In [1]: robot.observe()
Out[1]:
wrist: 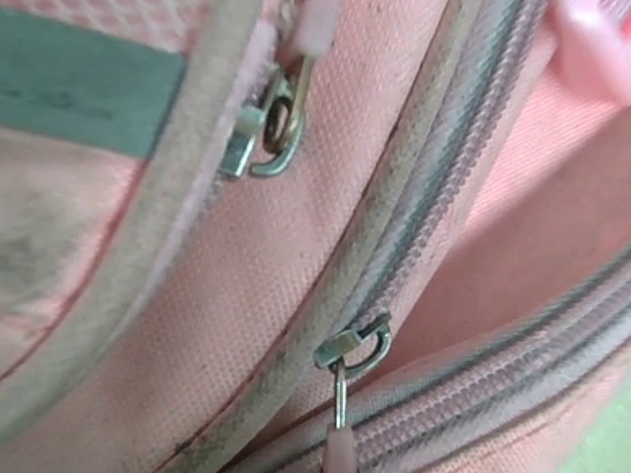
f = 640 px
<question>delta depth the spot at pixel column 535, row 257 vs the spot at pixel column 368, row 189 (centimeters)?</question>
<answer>3.4 cm</answer>
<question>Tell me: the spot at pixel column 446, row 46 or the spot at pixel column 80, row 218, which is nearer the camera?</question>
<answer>The spot at pixel column 80, row 218</answer>
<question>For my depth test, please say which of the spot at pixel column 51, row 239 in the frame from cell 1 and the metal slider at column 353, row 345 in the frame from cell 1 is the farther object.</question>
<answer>The metal slider at column 353, row 345 in the frame from cell 1</answer>
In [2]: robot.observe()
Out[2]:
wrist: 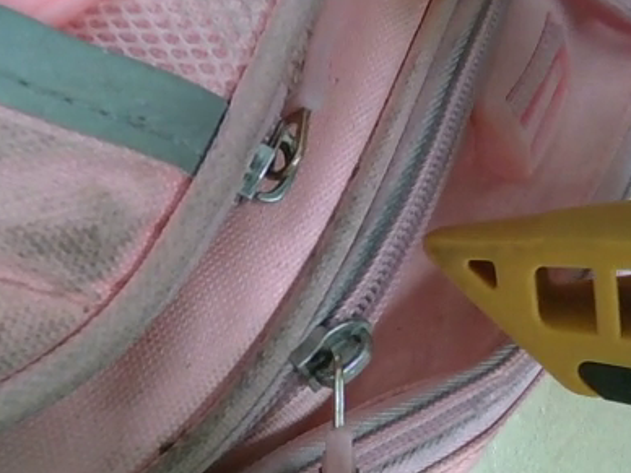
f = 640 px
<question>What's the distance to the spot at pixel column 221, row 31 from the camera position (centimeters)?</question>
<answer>8.0 cm</answer>
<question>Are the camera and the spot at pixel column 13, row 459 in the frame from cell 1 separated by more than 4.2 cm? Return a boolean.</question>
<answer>True</answer>
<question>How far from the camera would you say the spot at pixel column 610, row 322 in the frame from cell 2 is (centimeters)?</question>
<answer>8.3 cm</answer>
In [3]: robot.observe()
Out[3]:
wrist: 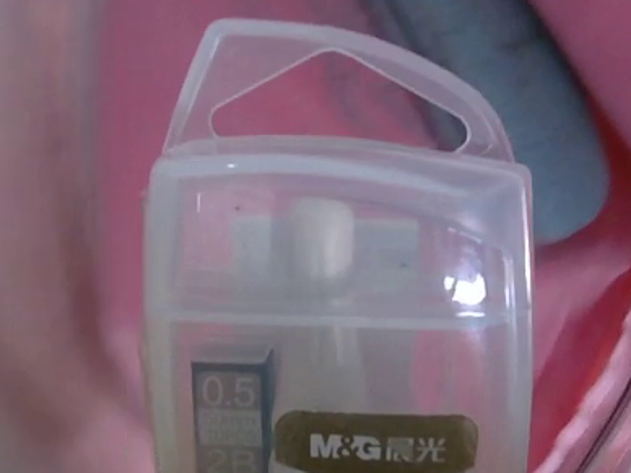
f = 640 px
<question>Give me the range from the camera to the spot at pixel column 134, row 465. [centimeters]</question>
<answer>23.5 cm</answer>
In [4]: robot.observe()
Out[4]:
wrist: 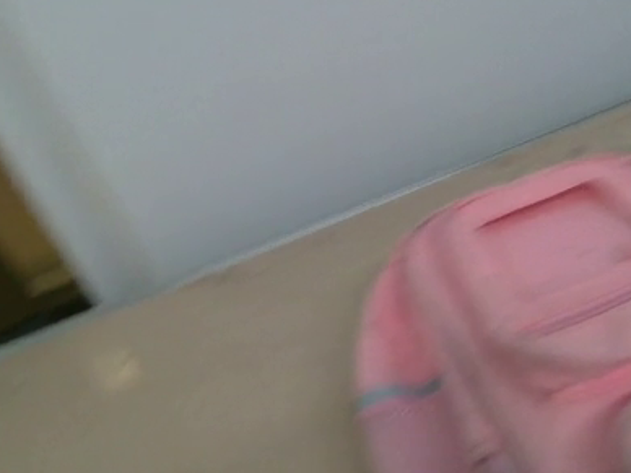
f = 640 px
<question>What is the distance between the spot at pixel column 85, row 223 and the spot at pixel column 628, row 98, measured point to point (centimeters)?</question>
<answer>57.1 cm</answer>
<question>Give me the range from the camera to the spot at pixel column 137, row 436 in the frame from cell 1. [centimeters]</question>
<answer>8.8 cm</answer>
